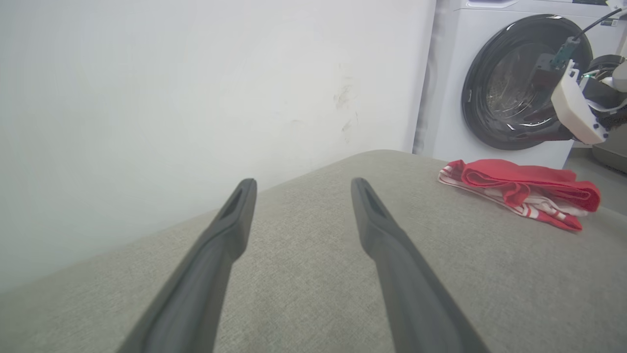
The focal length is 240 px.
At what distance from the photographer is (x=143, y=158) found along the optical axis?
0.399m

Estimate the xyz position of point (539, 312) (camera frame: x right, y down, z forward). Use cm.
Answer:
(19.0, 12.0, 18.8)

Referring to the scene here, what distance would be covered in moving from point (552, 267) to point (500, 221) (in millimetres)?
82

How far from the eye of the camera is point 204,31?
1.362 ft

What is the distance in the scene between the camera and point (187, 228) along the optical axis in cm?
31.7

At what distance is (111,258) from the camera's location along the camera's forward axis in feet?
0.869

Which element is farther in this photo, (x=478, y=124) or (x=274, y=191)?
(x=478, y=124)

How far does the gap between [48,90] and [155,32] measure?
0.169m

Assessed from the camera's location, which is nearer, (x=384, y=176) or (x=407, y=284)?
(x=407, y=284)

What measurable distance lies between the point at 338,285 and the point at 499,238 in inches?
8.20

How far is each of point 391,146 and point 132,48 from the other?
2.749 ft

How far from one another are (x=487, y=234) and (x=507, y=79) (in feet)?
2.771

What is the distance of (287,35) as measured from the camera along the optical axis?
53.0 cm

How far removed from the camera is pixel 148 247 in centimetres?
27.7

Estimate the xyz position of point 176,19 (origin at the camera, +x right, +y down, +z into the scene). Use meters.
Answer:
(-0.225, -0.245, 0.382)

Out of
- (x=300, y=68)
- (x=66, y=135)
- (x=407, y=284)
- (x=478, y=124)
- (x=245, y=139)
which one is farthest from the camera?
(x=478, y=124)

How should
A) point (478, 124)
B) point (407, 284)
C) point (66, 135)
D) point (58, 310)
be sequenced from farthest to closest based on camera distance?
point (478, 124) → point (66, 135) → point (58, 310) → point (407, 284)

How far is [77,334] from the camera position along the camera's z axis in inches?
6.72

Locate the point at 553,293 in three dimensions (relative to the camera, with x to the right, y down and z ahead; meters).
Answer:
(0.221, 0.114, 0.206)

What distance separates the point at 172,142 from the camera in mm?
423

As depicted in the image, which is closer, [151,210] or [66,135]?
[66,135]

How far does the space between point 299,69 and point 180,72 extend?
267 millimetres

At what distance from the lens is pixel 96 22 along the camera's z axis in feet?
1.042
